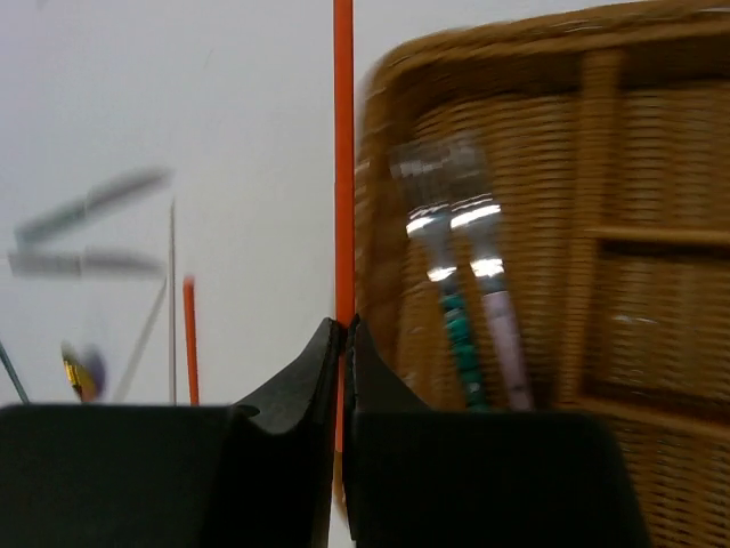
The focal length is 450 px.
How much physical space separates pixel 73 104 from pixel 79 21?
3.32 inches

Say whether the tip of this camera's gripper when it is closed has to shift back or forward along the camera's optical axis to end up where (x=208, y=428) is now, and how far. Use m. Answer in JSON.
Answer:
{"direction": "back", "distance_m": 0.117}

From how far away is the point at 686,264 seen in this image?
0.240 m

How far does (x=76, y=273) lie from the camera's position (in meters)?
0.456

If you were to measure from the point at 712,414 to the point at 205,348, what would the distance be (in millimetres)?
356

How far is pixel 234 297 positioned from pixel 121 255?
0.471 ft

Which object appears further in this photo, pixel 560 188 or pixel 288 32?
pixel 288 32

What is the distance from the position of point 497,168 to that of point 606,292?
0.323ft

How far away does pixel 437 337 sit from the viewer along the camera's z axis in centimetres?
29.7

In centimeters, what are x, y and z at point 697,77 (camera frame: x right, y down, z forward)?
(17.5, -10.7, 23.3)

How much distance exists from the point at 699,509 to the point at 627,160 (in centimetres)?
19.4

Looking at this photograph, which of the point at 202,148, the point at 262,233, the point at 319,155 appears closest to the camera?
the point at 319,155

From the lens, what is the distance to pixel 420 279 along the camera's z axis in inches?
11.82

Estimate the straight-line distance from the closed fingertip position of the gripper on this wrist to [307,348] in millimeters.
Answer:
35

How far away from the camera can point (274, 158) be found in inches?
14.01

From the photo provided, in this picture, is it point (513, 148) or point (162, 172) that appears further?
point (162, 172)

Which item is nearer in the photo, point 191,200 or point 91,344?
point 191,200

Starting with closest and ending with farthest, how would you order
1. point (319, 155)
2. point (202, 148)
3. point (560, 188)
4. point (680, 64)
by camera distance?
point (680, 64), point (560, 188), point (319, 155), point (202, 148)

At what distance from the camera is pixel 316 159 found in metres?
0.340

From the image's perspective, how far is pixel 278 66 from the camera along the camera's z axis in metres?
0.353

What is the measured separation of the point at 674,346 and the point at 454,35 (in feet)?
0.678

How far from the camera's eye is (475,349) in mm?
282

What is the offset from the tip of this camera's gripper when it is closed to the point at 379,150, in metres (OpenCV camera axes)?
(0.015, -0.094, 0.116)

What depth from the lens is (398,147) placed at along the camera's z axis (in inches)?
11.14

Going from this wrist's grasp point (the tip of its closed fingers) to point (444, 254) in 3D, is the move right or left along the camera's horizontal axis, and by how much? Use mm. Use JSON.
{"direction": "right", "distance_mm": 57}

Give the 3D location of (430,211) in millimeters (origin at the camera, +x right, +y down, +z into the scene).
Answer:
(43, -45, 292)

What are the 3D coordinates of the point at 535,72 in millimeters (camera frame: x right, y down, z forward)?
(94, -115, 244)
